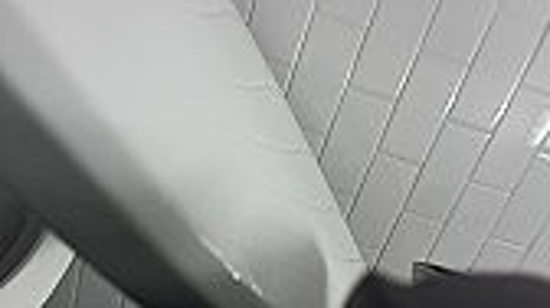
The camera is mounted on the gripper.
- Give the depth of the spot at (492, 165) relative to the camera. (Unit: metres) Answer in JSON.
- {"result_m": 0.42}
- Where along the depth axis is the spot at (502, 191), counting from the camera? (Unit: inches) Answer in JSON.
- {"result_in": 17}
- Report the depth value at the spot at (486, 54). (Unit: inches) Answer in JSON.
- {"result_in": 16}
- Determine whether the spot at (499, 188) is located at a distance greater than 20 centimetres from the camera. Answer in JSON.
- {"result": true}
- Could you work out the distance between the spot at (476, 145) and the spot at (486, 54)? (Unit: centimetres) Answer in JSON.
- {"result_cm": 13}
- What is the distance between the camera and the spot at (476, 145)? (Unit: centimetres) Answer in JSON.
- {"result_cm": 42}
